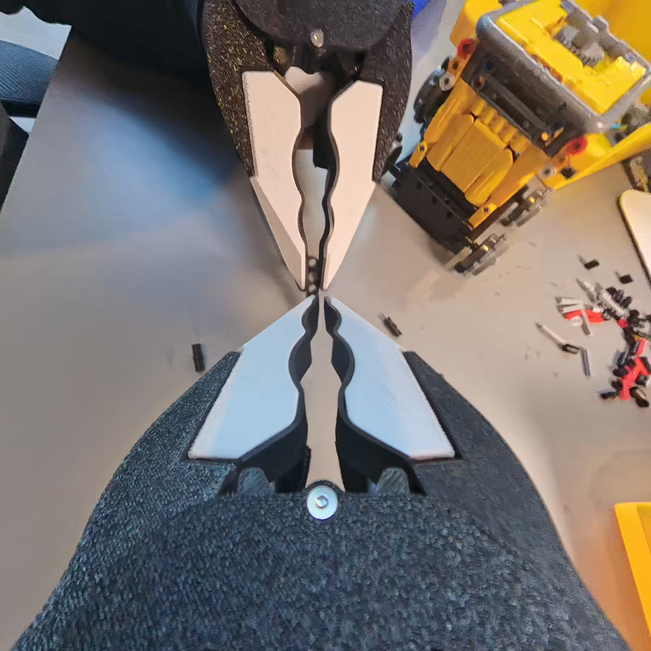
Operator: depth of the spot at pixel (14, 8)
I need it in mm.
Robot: around 199 millimetres
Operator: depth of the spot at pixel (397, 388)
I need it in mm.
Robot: around 81 millimetres
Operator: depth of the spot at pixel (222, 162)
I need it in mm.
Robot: around 212 millimetres
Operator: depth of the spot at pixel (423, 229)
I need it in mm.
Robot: around 234 millimetres
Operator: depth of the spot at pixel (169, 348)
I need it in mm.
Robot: around 162 millimetres
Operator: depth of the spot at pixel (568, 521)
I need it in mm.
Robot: around 178 millimetres
